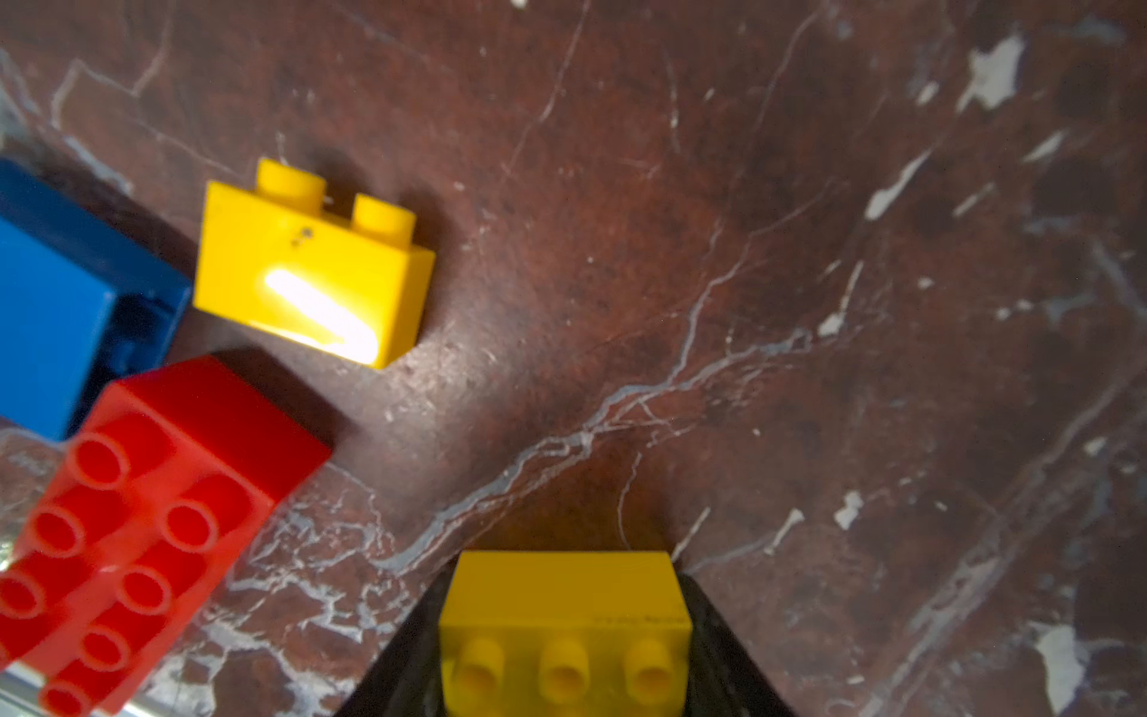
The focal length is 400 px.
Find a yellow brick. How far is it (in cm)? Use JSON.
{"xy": [520, 658], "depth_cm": 7.3}
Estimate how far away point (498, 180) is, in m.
0.075
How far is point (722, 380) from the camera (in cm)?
8.4
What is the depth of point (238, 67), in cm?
7.1
